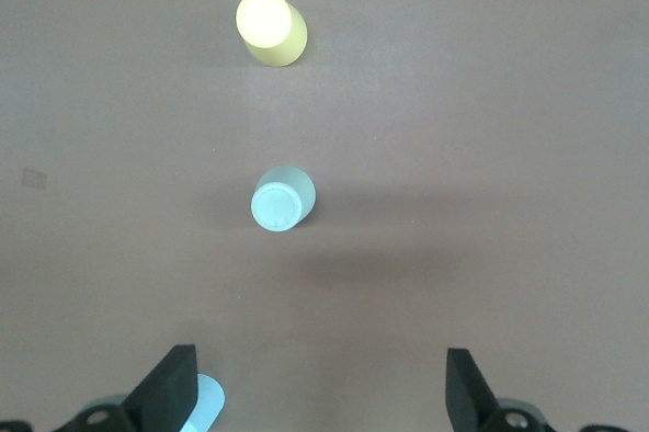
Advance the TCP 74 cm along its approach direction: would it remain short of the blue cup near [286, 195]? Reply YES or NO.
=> NO.
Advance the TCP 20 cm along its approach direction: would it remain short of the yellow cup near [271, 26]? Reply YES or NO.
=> YES.
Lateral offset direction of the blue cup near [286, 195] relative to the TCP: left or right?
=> Left.
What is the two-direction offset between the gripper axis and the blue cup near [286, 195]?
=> 6.0 cm left / 3.3 cm up.
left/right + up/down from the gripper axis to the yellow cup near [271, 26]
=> 7.1 cm left / 20.8 cm up.
